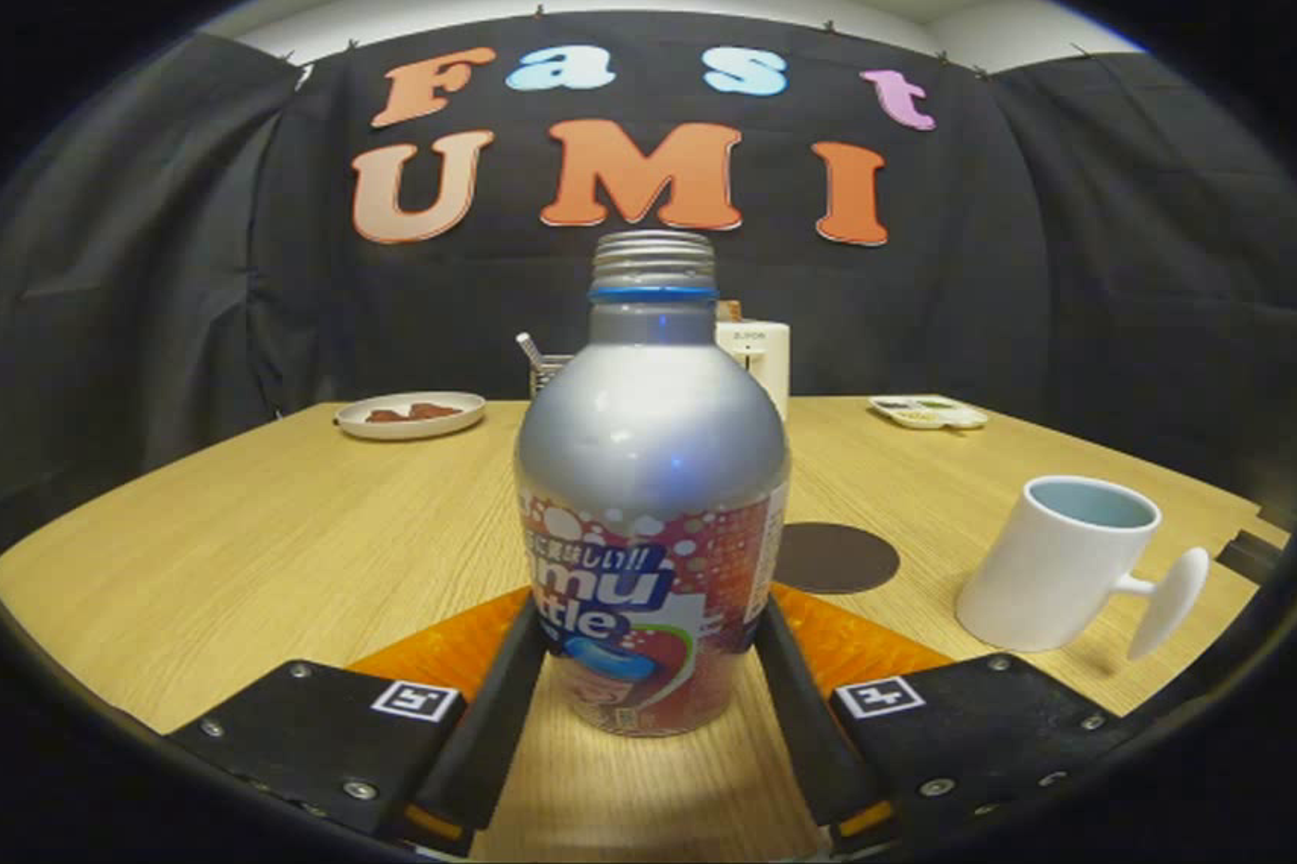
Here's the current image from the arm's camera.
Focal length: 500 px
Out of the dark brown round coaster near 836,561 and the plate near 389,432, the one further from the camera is the plate.
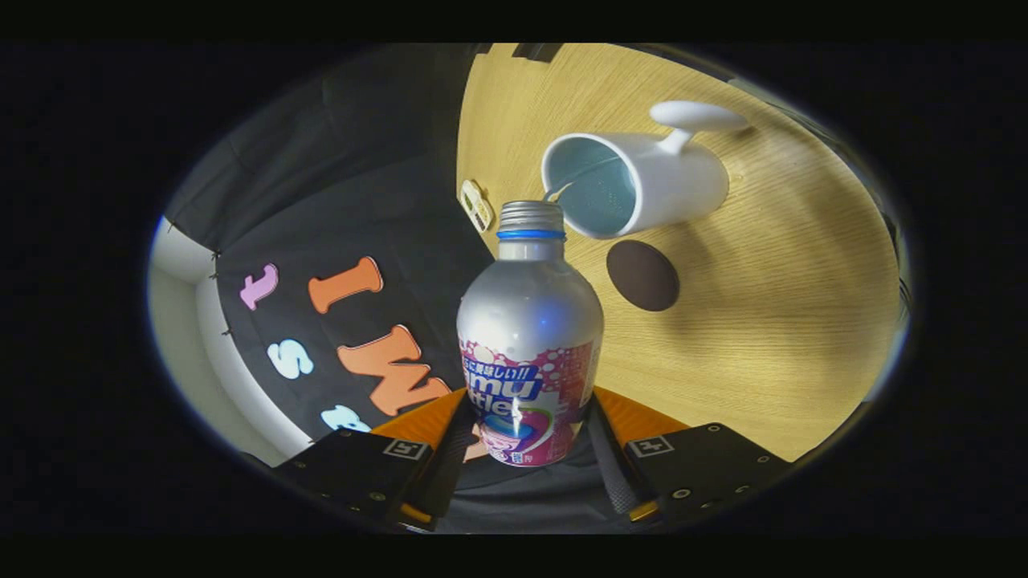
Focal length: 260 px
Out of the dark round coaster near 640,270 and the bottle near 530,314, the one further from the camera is the dark round coaster.
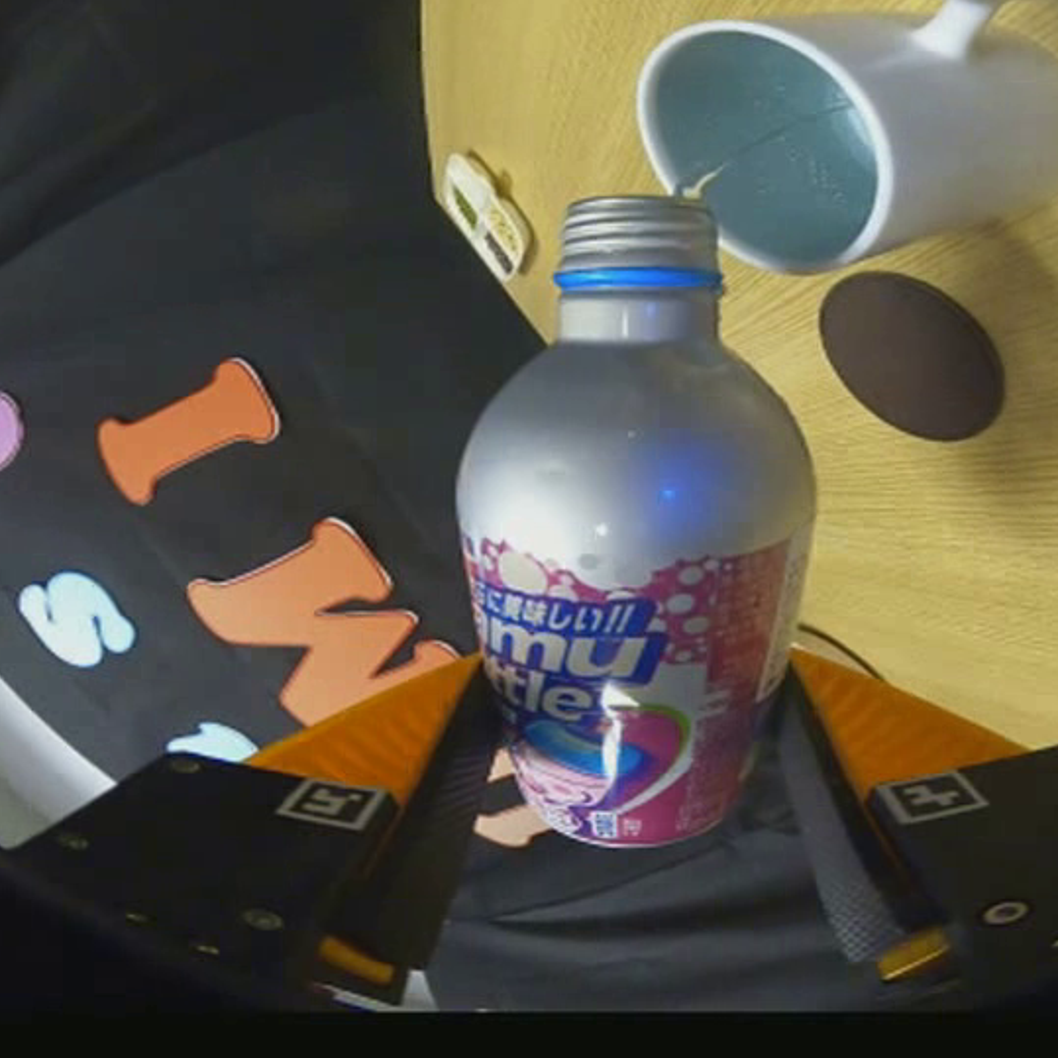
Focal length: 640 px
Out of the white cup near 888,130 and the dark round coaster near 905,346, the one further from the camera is the dark round coaster.
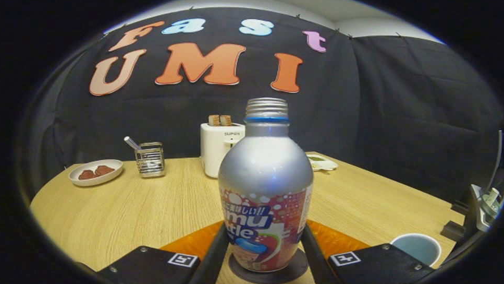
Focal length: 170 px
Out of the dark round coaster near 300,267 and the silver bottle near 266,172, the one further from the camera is the dark round coaster.
